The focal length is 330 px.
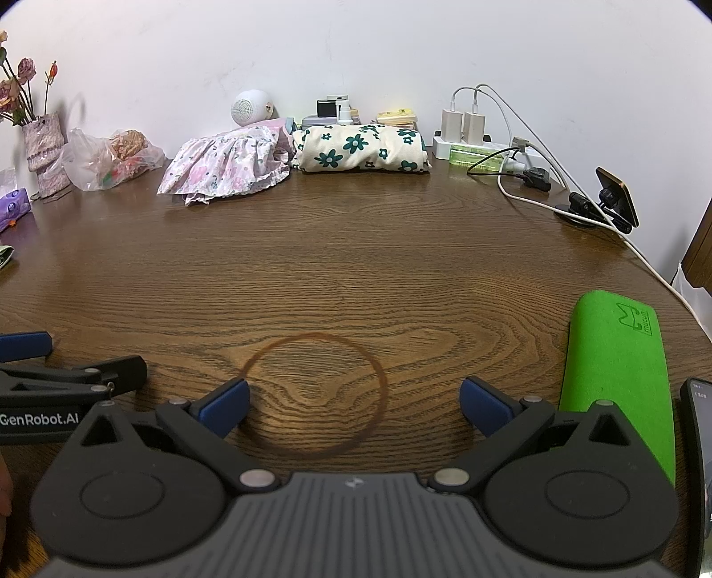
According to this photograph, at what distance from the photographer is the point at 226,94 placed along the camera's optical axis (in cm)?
56.7

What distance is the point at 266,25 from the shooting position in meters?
0.47

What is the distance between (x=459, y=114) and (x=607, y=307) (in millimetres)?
453

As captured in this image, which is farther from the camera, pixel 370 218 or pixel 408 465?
pixel 370 218

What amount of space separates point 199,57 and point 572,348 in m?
0.80

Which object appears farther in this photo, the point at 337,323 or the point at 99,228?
the point at 99,228

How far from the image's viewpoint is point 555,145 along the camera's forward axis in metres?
0.56

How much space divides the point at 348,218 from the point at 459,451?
244mm

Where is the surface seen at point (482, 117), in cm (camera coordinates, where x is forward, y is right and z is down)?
(47.8, 21.5, -31.9)

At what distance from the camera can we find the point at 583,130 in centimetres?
52.5

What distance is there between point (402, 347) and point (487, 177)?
1.244 feet

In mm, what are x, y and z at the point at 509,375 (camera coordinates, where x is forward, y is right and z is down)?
(166, 84, 40)

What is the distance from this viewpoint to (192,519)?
0.131 ft

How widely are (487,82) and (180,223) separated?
0.60m

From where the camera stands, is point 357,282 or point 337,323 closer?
point 337,323

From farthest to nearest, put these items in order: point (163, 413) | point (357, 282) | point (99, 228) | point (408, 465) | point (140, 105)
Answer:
point (140, 105), point (99, 228), point (357, 282), point (408, 465), point (163, 413)

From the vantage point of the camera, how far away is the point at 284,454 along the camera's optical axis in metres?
0.13

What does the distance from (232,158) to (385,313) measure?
31.4cm

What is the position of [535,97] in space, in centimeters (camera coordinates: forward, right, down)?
(50.9, 36.4, -41.9)

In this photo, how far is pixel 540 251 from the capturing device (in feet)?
0.91

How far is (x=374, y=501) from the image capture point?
0.05 m

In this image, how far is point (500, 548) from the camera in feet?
0.12

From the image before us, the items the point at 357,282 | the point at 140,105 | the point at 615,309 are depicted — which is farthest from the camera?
the point at 140,105
